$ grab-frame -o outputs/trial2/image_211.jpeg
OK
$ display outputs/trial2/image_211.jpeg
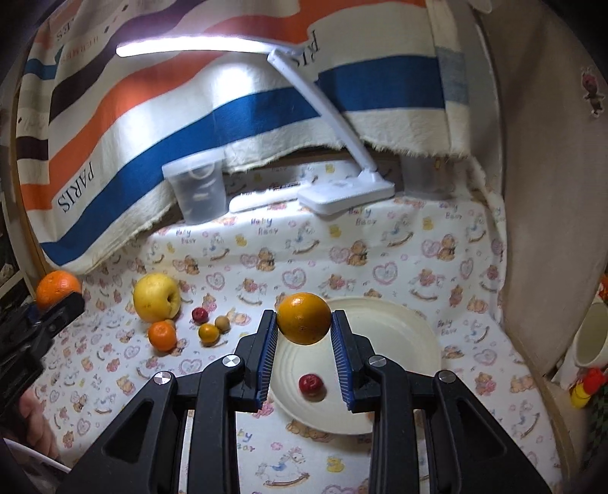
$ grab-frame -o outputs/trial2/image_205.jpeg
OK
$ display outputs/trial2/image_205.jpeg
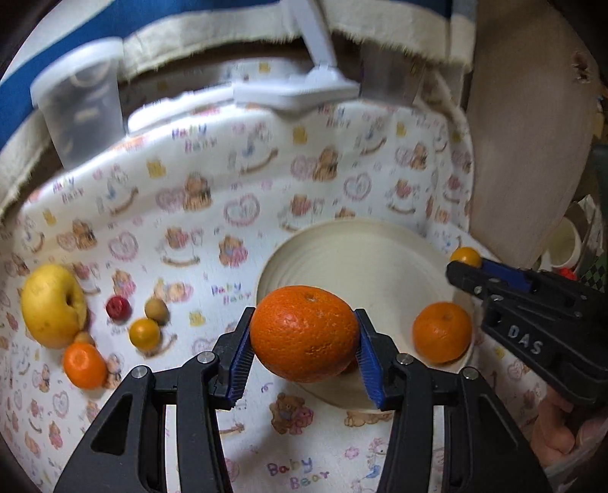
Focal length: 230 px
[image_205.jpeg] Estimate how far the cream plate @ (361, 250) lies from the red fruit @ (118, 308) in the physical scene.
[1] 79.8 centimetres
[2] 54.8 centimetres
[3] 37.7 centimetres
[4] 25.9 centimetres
4
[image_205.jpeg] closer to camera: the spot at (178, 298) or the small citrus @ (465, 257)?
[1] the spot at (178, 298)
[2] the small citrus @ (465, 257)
2
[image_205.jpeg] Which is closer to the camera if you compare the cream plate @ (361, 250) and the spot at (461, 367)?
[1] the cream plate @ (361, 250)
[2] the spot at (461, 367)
2
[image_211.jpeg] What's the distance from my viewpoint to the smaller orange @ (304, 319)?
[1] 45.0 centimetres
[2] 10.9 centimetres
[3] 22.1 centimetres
2
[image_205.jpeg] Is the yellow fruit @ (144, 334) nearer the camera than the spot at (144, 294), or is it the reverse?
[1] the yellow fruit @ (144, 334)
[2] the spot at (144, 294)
1
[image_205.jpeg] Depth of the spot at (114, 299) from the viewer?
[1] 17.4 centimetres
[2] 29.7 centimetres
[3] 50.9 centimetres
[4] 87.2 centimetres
1
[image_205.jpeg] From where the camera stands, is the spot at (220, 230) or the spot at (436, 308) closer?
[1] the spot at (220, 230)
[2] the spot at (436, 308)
2
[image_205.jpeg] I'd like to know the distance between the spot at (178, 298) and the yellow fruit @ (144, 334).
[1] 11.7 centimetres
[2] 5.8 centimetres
2
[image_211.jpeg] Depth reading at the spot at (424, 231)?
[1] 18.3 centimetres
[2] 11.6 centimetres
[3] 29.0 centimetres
3
